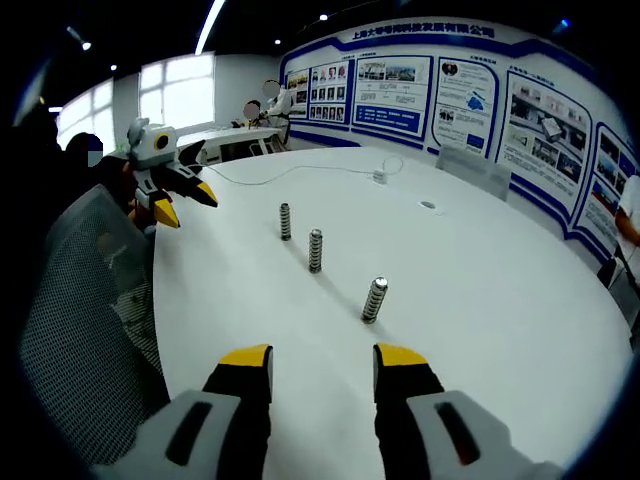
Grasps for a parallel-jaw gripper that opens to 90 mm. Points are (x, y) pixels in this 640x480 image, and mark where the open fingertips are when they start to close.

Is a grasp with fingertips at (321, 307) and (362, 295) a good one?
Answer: No

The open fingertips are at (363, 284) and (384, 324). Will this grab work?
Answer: Yes

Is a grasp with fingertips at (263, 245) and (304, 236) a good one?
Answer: No

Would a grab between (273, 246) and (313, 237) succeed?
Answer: No

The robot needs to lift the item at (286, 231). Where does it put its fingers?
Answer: [[274, 226], [295, 219]]

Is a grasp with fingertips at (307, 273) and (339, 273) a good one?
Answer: No

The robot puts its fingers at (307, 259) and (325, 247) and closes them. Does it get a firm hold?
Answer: Yes

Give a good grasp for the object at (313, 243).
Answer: [[301, 252], [329, 253]]

